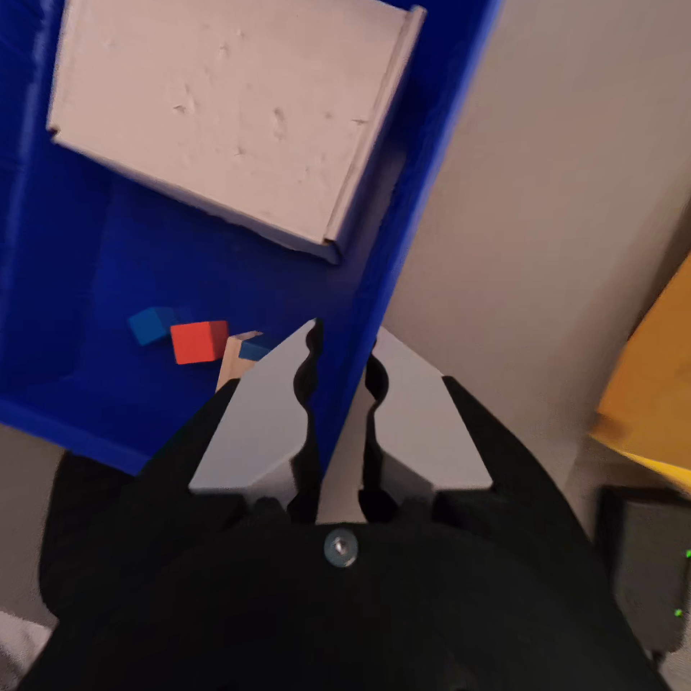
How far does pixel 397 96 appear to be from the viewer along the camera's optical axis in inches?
5.89

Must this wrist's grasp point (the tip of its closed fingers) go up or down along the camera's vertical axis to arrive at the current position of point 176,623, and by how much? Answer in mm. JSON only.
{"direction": "down", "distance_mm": 53}

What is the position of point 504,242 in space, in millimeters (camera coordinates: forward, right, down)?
(188, 103, -67)

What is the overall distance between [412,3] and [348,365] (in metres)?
0.165

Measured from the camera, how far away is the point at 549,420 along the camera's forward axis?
20.1cm

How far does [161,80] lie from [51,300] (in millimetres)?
153

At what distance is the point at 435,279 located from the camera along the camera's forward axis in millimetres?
194

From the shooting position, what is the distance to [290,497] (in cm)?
7.4

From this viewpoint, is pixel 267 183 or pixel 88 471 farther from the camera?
pixel 88 471

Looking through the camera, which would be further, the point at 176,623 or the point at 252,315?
the point at 252,315

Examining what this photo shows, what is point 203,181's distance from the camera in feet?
0.469

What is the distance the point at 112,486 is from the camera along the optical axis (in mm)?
216

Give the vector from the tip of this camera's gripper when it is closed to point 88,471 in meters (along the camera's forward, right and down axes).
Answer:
(0.063, -0.190, 0.107)

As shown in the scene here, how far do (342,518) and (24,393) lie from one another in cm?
23.4

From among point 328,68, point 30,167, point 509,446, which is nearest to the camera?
point 509,446

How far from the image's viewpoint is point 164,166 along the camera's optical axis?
143 millimetres

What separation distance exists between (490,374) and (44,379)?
1.024ft

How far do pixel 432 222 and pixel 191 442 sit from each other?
18.3 cm

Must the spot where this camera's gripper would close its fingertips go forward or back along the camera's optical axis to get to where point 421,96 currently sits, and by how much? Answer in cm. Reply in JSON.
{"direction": "forward", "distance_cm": 1.9}

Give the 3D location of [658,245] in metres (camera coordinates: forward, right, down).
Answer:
(0.181, 0.195, -0.062)

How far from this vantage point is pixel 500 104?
0.580 feet

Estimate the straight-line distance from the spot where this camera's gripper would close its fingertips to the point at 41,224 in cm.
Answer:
18.8

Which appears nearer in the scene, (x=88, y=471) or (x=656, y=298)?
(x=656, y=298)

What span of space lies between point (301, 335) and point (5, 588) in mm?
394

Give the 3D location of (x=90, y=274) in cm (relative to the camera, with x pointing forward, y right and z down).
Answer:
(20.8, -18.3, -5.1)

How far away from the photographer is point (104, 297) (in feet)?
0.698

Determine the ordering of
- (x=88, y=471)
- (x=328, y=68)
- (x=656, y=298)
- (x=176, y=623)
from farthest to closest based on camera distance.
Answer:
(x=88, y=471) > (x=656, y=298) > (x=328, y=68) > (x=176, y=623)
